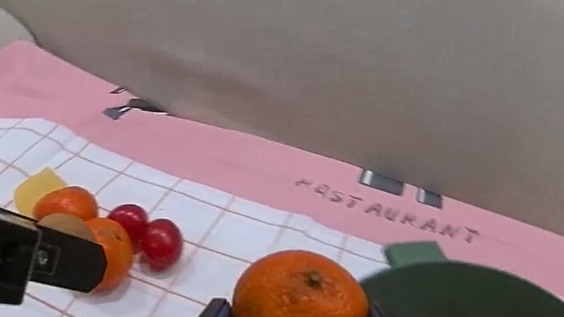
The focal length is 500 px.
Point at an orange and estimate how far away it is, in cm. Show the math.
Pixel: (300, 311)
Endpoints: (232, 315), (367, 315)
Size in the image = 367 - 232 = 135 px
Actual size ≈ 3.8 cm
Depth = focal length · actual size / size in the image = 500 · 3.8 / 135 = 14.1 cm
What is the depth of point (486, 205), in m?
0.485
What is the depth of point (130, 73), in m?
0.539
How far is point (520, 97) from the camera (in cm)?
45.6
